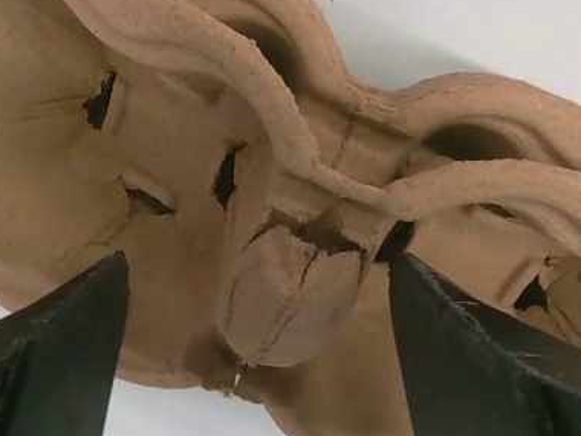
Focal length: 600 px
Depth of point (493, 276) from the viewer?
A: 18.4 cm B: 35.5 cm
A

Along the viewing direction, how far away is point (519, 14)?
A: 9.6 cm B: 19.3 cm C: 4.8 cm D: 38.6 cm
B

Order point (483, 228) and point (83, 312) by distance to the camera: which is closest?
A: point (83, 312) B: point (483, 228)
A

depth check: point (431, 184) beyond point (94, 83)?
A: No B: Yes
A

